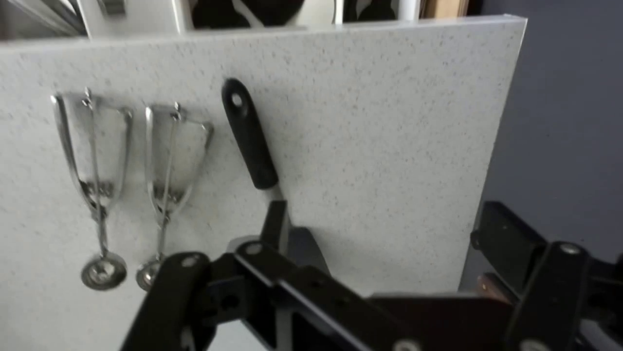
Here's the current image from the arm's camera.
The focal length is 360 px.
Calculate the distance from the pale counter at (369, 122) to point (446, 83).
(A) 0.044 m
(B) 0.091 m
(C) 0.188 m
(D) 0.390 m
(B) 0.091 m
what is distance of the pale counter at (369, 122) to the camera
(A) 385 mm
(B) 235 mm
(A) 385 mm
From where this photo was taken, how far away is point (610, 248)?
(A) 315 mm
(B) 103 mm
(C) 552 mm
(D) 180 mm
(A) 315 mm
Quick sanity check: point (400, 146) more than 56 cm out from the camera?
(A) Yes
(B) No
(B) No
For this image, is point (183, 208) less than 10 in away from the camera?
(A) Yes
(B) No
(B) No
